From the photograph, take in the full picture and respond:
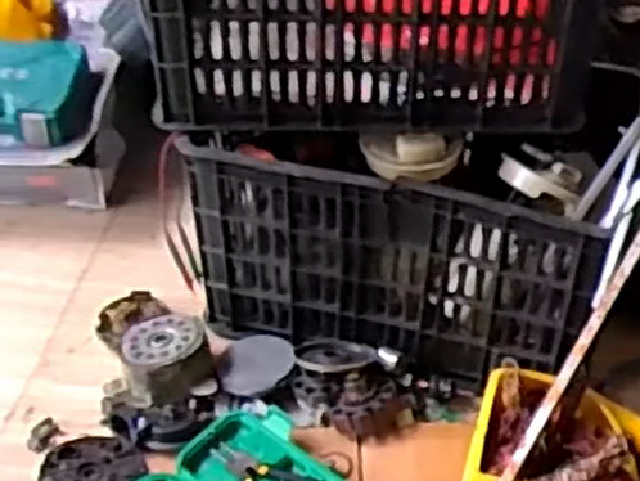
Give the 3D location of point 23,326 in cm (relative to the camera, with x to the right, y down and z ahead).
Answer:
(-42.2, 12.2, 141.6)

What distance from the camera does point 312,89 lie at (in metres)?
1.088

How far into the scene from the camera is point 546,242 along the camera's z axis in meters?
0.994

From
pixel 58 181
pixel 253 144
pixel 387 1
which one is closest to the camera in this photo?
pixel 387 1

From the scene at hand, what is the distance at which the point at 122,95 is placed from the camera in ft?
5.181

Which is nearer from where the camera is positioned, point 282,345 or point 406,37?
point 406,37

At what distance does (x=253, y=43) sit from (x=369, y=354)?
38.6 cm

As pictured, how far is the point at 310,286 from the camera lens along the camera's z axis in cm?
117.0

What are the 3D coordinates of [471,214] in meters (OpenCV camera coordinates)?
(0.163, -0.028, 1.021)

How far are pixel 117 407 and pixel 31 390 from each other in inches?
5.42

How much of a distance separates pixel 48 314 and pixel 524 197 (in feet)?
2.329

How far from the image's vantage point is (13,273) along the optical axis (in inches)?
58.14

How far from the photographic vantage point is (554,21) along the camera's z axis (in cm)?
101.5

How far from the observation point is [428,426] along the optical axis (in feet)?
3.658

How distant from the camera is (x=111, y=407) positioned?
1135 millimetres

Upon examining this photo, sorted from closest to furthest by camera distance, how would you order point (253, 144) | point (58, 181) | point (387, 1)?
point (387, 1), point (253, 144), point (58, 181)

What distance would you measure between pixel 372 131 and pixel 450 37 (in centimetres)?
15.0

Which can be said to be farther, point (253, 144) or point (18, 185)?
point (18, 185)

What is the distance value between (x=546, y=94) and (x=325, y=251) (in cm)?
31.1

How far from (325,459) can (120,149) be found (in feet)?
2.333

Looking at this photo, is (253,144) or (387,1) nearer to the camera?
(387,1)

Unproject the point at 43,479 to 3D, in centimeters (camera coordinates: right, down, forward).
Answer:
(-29.3, 25.3, 105.0)

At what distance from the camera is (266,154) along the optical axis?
1.143 metres
